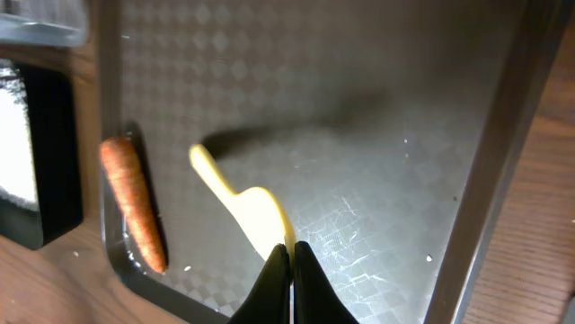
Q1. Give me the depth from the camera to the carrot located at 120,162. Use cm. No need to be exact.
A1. 24 centimeters.

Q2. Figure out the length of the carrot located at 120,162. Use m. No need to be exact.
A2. I'd say 0.13 meters.

